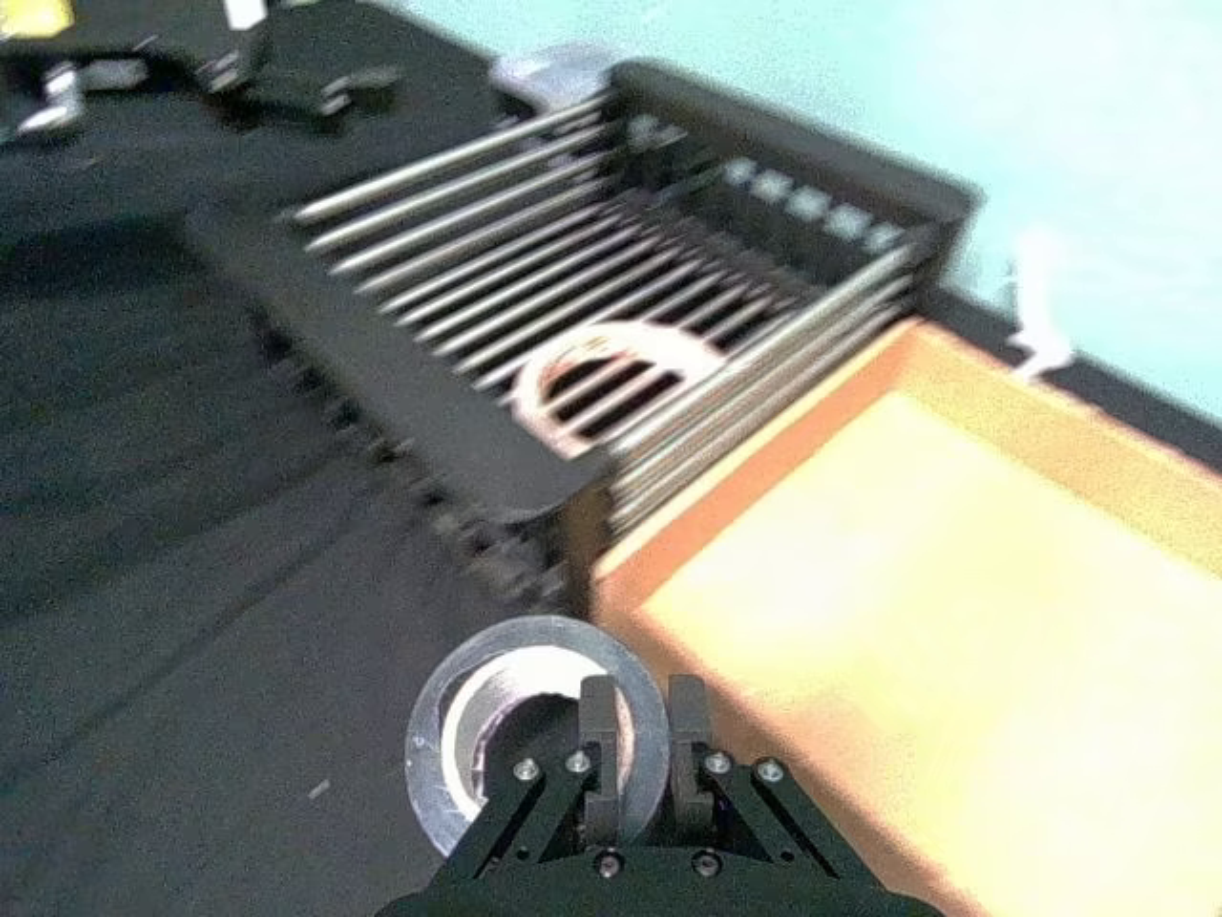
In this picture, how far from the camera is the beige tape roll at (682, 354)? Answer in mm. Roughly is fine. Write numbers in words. Three hundred forty-four millimetres.
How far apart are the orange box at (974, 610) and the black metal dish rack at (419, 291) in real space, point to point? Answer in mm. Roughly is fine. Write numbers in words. Two hundred ninety-six millimetres.
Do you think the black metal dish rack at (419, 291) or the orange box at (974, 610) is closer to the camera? The orange box.
